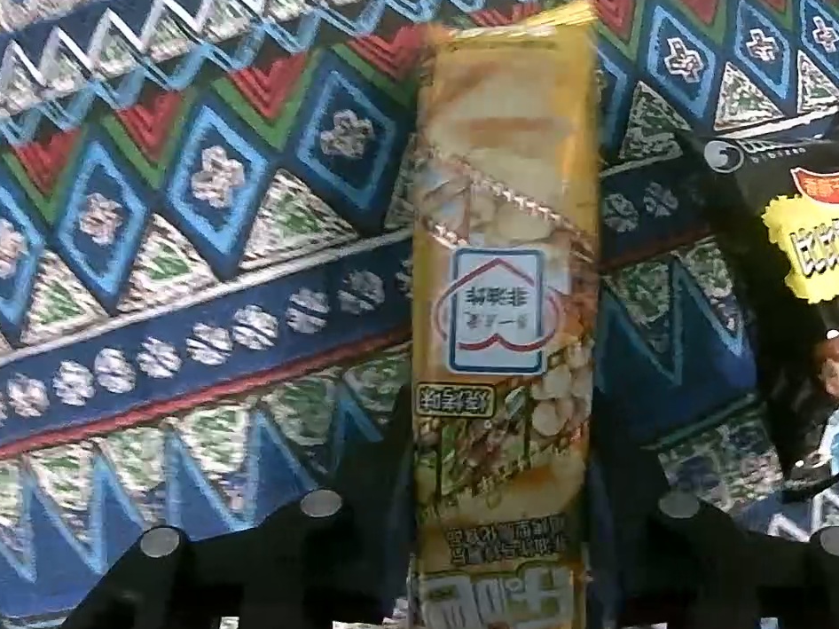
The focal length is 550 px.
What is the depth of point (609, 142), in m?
0.135
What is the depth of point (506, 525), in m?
0.088
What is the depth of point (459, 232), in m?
0.094
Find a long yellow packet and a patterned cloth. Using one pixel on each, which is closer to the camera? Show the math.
Long yellow packet: at (505, 180), depth ≈ 9.5 cm
Patterned cloth: at (155, 44), depth ≈ 12.0 cm
Depths: 9.5 < 12.0
Closer: long yellow packet
